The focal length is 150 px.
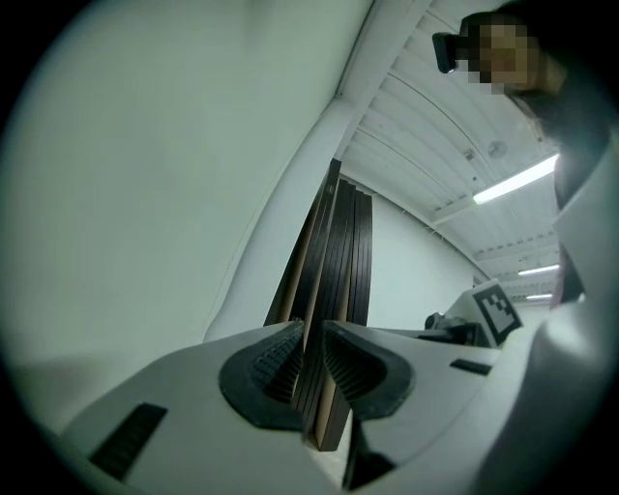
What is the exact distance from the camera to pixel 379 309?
1682 millimetres

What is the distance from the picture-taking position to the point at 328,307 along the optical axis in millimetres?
712

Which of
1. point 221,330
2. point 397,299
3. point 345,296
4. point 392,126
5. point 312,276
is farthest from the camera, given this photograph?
point 397,299

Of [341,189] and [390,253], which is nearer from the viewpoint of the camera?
[341,189]

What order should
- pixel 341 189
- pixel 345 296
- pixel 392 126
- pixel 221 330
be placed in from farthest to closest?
pixel 392 126, pixel 341 189, pixel 345 296, pixel 221 330

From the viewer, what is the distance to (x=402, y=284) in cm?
185.5

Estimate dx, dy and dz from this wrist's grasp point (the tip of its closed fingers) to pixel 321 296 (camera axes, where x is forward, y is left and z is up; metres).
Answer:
(0.607, -0.043, -0.188)

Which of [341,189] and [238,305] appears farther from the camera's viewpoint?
[341,189]

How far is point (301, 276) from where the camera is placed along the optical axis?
61.2 centimetres

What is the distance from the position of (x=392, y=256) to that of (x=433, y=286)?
1.058 metres

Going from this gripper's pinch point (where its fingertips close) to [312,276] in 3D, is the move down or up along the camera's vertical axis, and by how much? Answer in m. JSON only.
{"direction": "down", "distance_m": 0.069}

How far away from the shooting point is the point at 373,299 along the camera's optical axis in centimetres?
169.5

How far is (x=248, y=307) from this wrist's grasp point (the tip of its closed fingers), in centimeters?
47.1

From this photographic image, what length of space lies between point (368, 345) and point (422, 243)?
9.126ft

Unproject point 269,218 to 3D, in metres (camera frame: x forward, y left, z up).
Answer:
(0.569, 0.170, 0.121)

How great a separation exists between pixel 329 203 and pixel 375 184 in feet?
5.632

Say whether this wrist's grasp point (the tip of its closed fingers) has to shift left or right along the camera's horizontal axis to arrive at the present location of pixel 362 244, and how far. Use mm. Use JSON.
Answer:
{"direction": "right", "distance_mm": 294}

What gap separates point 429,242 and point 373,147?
6.207 ft

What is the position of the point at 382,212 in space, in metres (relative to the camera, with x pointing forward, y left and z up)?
(2.063, -1.084, 0.562)

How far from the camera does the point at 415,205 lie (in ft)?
6.848

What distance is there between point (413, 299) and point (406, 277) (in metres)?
0.346

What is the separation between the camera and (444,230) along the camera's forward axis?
2146 millimetres

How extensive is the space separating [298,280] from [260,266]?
0.171 meters

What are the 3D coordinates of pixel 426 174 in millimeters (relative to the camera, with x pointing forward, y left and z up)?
(1543, -1547, 1009)

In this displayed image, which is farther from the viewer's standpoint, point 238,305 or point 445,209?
point 445,209

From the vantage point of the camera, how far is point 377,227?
77.44 inches

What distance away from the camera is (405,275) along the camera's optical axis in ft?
6.247
